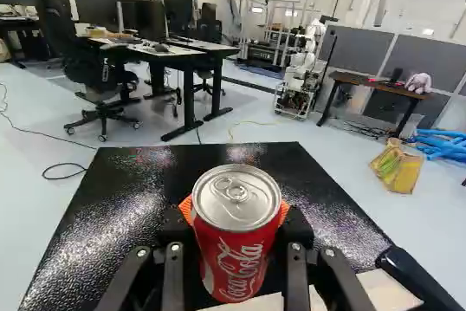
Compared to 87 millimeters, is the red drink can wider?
No.
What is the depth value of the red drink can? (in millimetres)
Around 133 millimeters.
